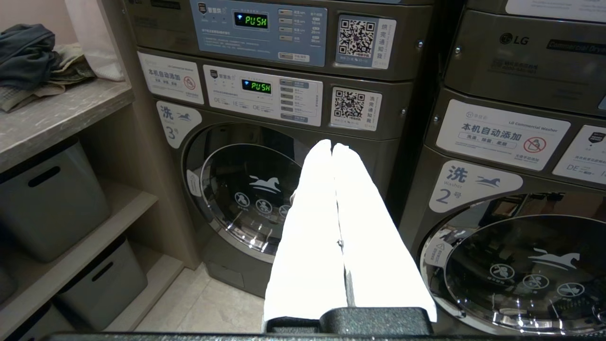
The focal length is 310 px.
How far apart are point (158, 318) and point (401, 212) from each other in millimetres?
1045

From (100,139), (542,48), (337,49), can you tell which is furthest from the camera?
(100,139)

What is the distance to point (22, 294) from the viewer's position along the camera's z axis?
2.803ft

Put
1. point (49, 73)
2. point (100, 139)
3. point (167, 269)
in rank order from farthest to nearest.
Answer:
point (167, 269) > point (100, 139) > point (49, 73)

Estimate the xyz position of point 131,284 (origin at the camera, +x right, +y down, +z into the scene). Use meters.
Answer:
(-0.677, 0.441, 1.215)

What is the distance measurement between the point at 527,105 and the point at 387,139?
0.839 feet

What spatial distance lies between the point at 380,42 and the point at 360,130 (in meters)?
0.189

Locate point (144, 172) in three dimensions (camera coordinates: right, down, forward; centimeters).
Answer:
(-55.3, -0.2, 107.4)

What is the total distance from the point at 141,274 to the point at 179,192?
42.6 centimetres

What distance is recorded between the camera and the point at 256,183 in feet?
2.957

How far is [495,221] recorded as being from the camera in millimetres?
684

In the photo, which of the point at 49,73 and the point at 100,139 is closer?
the point at 49,73

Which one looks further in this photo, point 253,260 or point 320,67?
point 253,260

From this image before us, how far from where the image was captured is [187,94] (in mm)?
766

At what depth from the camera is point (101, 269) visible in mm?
1066

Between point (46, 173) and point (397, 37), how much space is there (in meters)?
0.938

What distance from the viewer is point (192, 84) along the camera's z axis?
743 mm

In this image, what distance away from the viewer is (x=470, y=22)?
494mm

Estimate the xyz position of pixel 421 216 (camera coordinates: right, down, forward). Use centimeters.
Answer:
(28.9, 10.5, 75.1)

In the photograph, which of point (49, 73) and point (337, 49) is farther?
point (49, 73)

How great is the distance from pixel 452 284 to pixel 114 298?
116.9 cm

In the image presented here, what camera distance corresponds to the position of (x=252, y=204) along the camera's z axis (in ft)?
3.164

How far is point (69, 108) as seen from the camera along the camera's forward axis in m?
0.768
